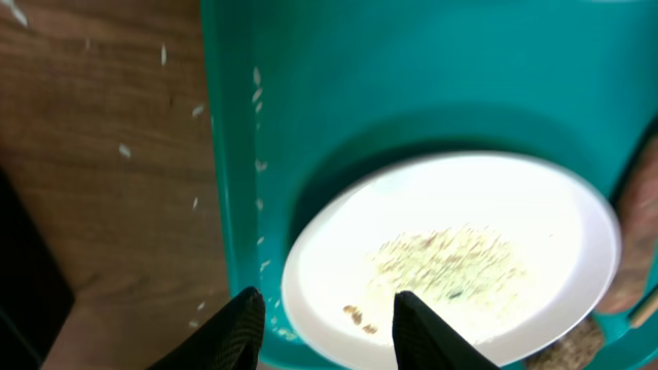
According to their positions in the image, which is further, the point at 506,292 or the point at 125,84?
the point at 506,292

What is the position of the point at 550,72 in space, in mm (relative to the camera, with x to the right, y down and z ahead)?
(99, -51, 149)

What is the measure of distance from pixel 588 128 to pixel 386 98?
102mm

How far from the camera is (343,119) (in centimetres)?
16.2

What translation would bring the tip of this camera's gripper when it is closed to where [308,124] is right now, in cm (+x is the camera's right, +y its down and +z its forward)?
(-0.9, -6.4, 6.8)

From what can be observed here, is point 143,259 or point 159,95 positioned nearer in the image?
point 159,95

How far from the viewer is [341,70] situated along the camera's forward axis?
149 millimetres

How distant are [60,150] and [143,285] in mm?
104

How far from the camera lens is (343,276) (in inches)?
8.44

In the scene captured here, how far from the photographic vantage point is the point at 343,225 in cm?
19.4

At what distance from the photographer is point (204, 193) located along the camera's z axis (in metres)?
0.188

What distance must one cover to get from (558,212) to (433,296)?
8.7cm

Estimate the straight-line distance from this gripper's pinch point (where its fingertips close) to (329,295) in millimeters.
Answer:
134

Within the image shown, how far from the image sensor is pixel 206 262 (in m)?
0.217

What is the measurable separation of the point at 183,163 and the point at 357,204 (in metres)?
0.096

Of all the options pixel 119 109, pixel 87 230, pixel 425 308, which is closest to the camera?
pixel 425 308

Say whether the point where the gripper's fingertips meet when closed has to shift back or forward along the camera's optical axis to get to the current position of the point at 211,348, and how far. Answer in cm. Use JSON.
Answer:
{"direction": "back", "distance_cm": 3.5}

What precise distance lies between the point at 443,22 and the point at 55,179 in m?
0.214

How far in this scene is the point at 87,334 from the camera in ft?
0.854

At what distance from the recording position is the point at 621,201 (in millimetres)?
175

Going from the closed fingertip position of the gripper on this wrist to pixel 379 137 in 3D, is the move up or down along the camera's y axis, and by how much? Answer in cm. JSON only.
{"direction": "up", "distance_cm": 5.8}

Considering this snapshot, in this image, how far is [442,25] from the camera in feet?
0.456

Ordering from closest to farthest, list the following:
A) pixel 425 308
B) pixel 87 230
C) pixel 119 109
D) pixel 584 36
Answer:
pixel 425 308 → pixel 584 36 → pixel 119 109 → pixel 87 230

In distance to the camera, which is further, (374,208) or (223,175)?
(374,208)

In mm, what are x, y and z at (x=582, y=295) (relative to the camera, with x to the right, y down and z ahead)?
(156, 68, 205)

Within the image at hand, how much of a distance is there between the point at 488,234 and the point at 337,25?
141 mm

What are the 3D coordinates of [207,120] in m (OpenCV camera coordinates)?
(-0.061, -0.032, 0.165)
